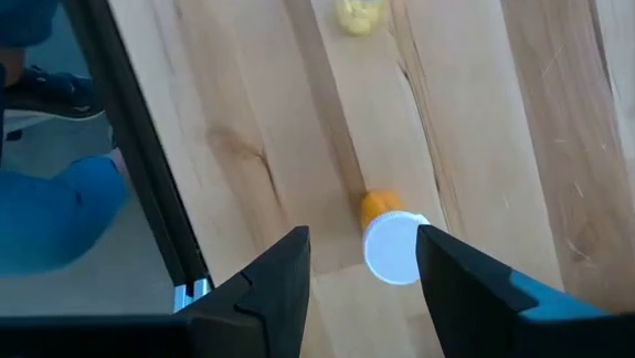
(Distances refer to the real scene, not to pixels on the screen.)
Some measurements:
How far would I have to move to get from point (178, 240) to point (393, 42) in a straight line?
153 millimeters
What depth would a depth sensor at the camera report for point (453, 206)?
185 millimeters
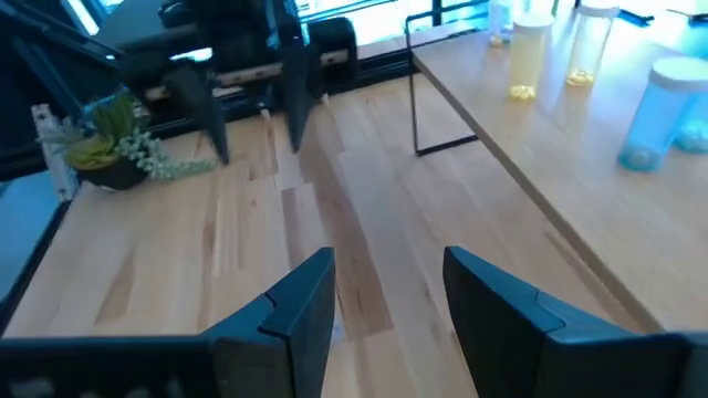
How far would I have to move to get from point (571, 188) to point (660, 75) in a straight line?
72 millimeters
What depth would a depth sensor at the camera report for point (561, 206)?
209 millimeters
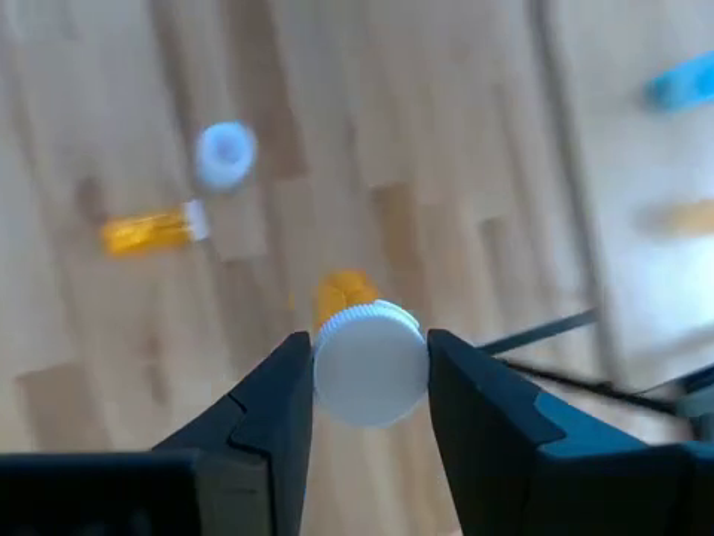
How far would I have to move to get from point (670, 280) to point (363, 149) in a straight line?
338 millimeters
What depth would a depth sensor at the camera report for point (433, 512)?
394 millimeters
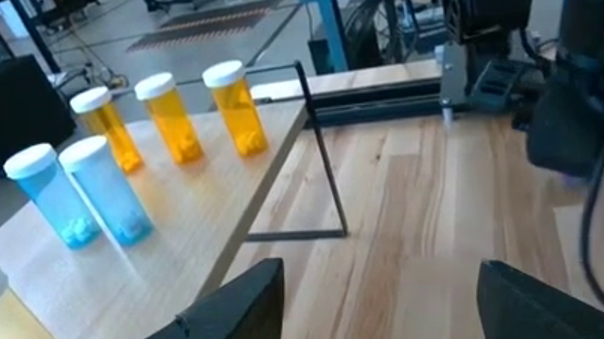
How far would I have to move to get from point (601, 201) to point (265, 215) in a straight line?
338 millimeters
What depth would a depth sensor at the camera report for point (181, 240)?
286 millimeters
